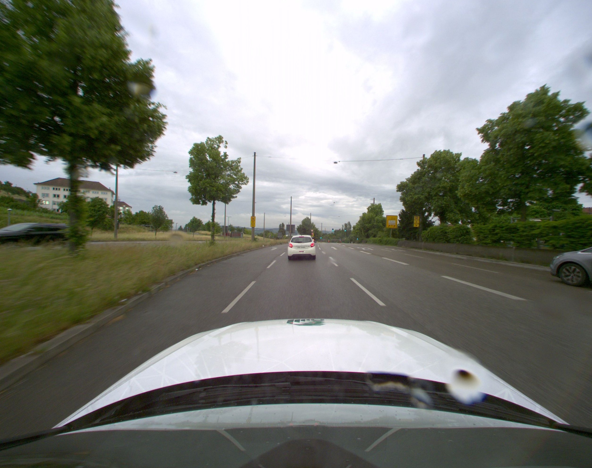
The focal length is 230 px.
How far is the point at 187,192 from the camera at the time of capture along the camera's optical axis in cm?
1699

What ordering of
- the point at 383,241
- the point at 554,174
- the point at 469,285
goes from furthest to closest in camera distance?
the point at 383,241 > the point at 554,174 > the point at 469,285

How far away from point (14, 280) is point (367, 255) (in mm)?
14929

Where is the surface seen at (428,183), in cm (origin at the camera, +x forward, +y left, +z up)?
(2450, -1447, 541)

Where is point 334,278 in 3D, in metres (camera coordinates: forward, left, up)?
(7.74, -1.33, -1.49)

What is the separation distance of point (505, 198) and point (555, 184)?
2.71 metres

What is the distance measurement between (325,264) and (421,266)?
174 inches

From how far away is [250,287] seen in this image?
21.8 ft

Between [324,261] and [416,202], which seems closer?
[324,261]

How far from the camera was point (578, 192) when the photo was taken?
13160 mm

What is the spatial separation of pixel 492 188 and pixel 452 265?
962 centimetres

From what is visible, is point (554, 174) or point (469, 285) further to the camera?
point (554, 174)

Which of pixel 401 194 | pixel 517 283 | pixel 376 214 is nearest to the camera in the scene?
pixel 517 283

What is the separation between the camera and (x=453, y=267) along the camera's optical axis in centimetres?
1061

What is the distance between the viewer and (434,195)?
23673 millimetres

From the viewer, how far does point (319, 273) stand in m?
8.80

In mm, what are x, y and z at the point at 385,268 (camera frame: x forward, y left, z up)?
(9973, -3947, -1485)

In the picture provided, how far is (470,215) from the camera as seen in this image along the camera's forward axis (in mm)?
22618

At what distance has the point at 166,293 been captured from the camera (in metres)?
6.23

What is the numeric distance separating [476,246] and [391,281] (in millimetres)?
12863

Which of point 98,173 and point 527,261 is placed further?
point 527,261

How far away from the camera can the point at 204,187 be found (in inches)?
677

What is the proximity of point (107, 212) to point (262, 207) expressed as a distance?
29918mm
